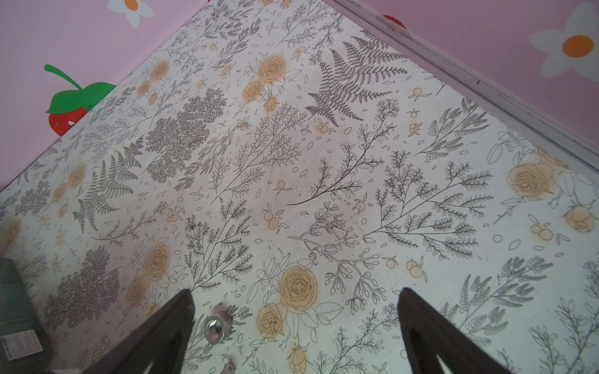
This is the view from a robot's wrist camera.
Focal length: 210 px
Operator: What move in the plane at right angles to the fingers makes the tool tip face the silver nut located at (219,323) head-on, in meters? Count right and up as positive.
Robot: [-0.080, -0.130]
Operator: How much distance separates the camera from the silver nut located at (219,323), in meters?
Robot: 0.217
